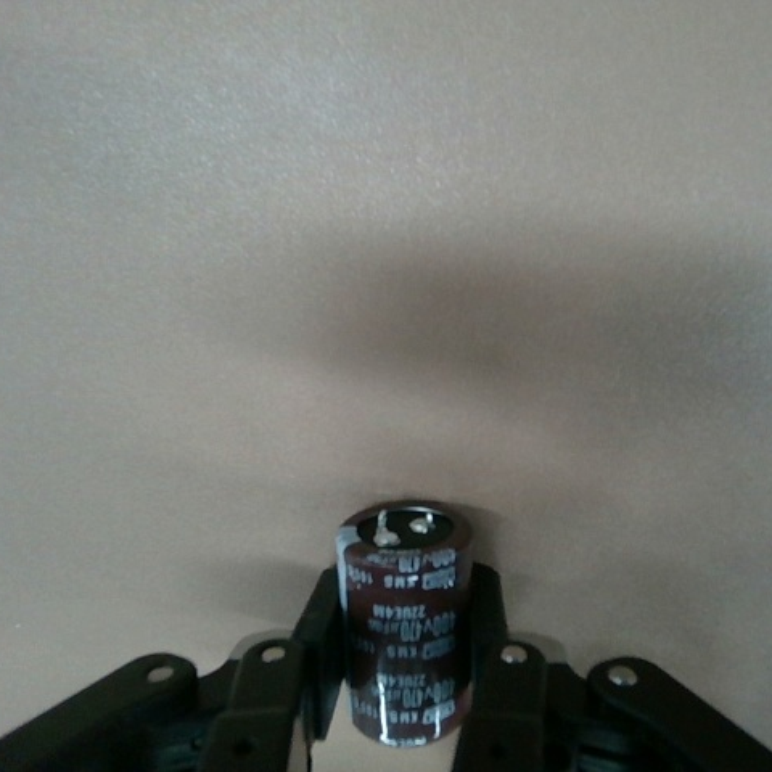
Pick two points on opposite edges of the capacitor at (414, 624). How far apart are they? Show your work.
Physical size ≈ 2.7 cm
Opposite edges: (346, 624), (467, 624)
Apparent size = 467 - 346 = 121 px
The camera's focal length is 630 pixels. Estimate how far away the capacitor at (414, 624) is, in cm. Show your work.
Distance = focal length * physical size / apparent size = 630 * 2.7 / 121 = 14.1 cm
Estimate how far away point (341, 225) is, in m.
0.139
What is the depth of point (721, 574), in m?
0.154
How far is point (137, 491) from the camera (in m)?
0.156
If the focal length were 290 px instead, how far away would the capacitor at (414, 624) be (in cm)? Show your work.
Distance = focal length * physical size / apparent size = 290 * 2.7 / 121 = 6.5 cm
